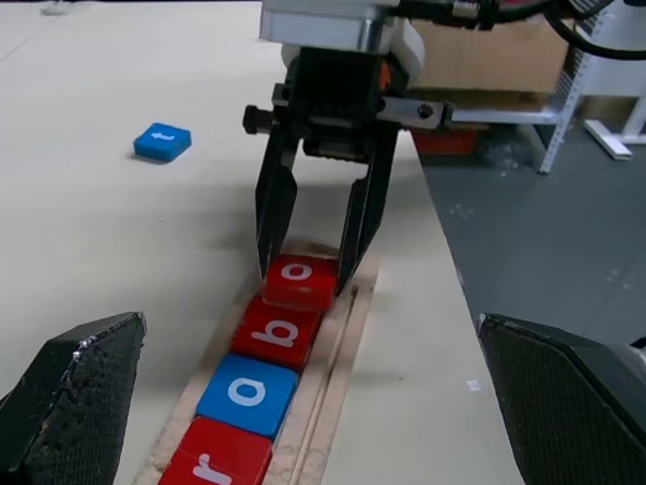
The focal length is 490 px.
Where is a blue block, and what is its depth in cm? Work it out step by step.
Pixel: (249, 392)
Edge pixels: (210, 381), (288, 406)
Apparent size = sqrt((288 - 210)**2 + (406 - 381)**2) = 82 px
Actual size ~ 3.2 cm
Depth = focal length * actual size / apparent size = 490 * 3.2 / 82 = 19.1 cm
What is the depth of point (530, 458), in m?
0.08
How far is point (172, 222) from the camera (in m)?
0.28
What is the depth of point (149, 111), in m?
0.39
